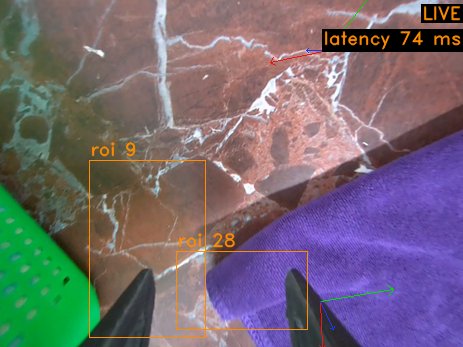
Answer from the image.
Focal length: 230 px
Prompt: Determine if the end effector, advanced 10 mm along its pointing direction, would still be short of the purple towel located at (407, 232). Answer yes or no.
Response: Yes

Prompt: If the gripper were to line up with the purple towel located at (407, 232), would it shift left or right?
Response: Right

